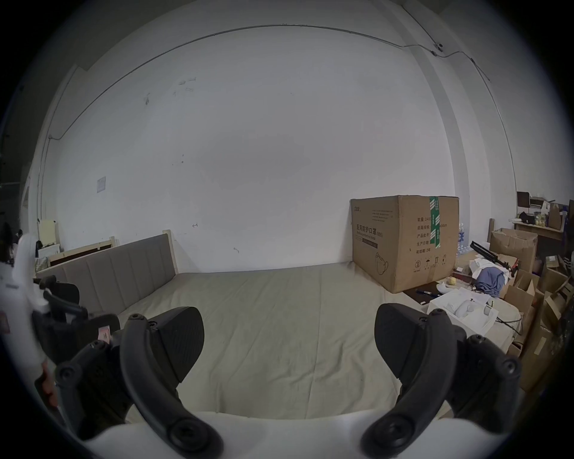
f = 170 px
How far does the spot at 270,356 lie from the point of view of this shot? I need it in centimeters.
43.9 centimeters
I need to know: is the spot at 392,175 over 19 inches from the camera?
yep
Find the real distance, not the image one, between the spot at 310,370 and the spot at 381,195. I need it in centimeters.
127.3 centimeters
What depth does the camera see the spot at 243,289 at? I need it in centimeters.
94.1 centimeters
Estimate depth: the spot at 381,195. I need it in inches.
47.4 inches
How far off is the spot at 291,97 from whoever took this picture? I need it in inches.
44.0 inches
